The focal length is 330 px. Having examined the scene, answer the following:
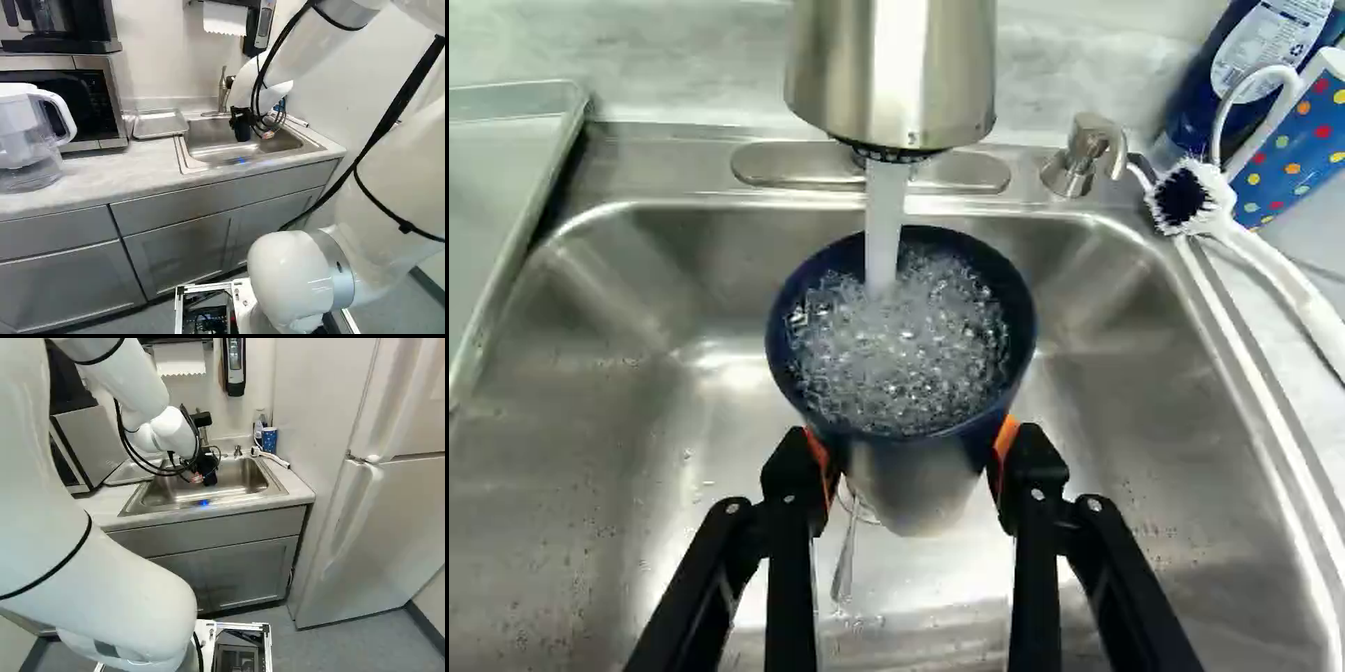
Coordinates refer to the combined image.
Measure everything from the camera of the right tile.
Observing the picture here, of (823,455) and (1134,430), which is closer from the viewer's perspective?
(823,455)

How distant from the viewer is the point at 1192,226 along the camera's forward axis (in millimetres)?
304

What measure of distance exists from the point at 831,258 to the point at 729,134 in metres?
0.30

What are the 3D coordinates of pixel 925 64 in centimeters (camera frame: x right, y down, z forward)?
(0.3, -5.9, 6.9)

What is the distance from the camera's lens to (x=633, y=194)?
275 millimetres

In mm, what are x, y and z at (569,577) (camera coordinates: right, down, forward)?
(-266, 179, 251)

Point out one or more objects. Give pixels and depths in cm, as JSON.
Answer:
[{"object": "sink", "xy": [617, 419], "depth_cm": 31.5}]

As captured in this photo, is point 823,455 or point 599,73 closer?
point 823,455

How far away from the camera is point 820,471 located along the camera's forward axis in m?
0.14

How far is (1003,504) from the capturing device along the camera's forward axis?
0.444ft

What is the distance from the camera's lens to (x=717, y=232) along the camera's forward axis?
29.9 cm

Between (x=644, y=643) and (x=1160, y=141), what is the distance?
553mm

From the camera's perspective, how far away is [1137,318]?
340 millimetres

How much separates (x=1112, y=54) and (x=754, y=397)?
1.743 feet

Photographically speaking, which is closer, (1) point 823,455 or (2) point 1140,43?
(1) point 823,455

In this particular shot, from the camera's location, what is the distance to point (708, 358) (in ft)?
1.34

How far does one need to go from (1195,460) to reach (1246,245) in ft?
0.67

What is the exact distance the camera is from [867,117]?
0.07m
